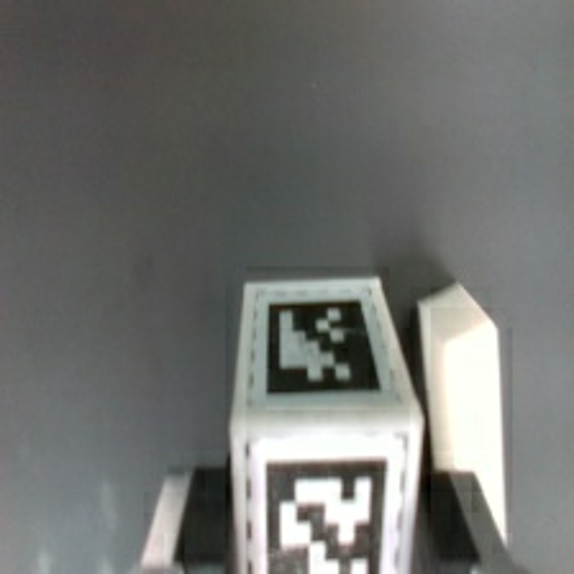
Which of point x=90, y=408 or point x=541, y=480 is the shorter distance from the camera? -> Point x=90, y=408
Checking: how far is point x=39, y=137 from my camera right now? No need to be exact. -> 17 centimeters
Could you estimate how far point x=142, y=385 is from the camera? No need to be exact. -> 19 centimeters
